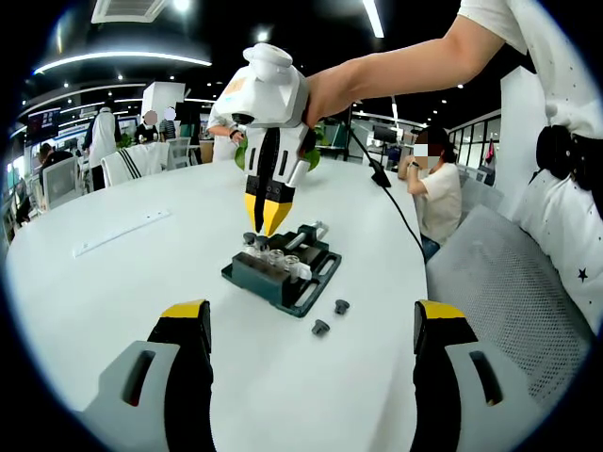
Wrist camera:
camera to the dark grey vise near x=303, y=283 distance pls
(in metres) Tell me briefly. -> It's 0.259 m away.
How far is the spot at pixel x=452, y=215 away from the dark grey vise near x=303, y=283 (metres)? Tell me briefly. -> About 1.056 m.
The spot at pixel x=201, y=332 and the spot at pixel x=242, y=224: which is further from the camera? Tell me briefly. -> The spot at pixel x=242, y=224 is more distant.
